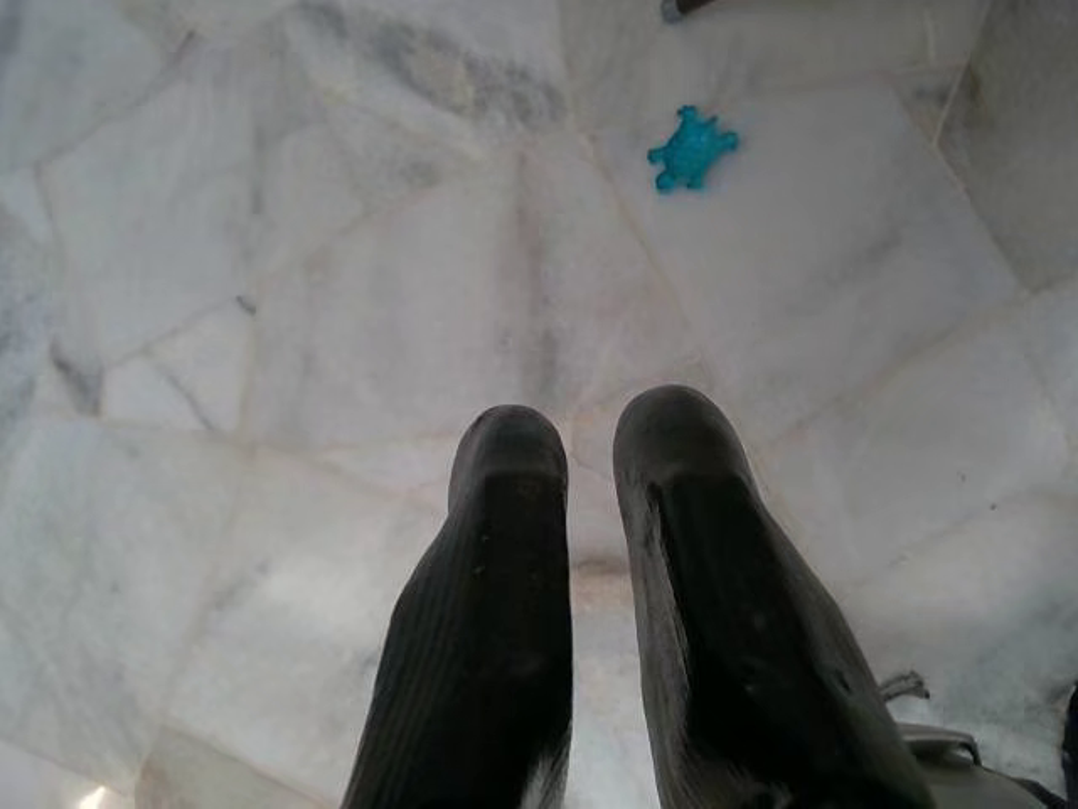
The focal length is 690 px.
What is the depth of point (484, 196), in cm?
75.5
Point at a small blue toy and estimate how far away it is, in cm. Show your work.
Pixel: (698, 144)
Opposite edges: (657, 187), (717, 118)
Apparent size = sqrt((717 - 657)**2 + (187 - 118)**2) = 91 px
Actual size ~ 9.2 cm
Distance = focal length * actual size / apparent size = 690 * 9.2 / 91 = 69.8 cm
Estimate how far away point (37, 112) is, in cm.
91.9
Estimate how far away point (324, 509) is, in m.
0.748
